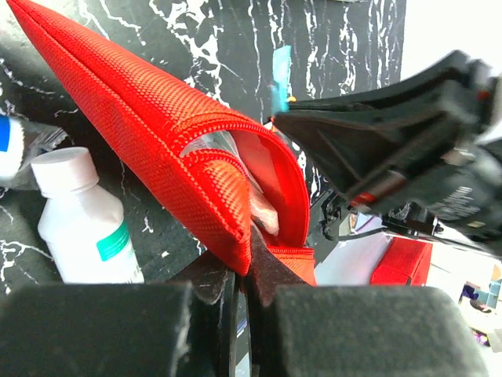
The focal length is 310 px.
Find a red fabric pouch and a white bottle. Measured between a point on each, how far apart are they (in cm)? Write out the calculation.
Red fabric pouch: at (145, 111), depth: about 9.7 cm
White bottle: at (82, 228), depth: about 16.4 cm
Offset in the image plane: about 7.1 cm
Depth offset = 16.4 - 9.7 = 6.7 cm
Distance = sqrt(offset in the image plane^2 + depth offset^2) = sqrt(7.1^2 + 6.7^2) = 9.8 cm
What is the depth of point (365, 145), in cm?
20.0
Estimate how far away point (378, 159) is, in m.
0.201
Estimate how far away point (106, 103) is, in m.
0.103
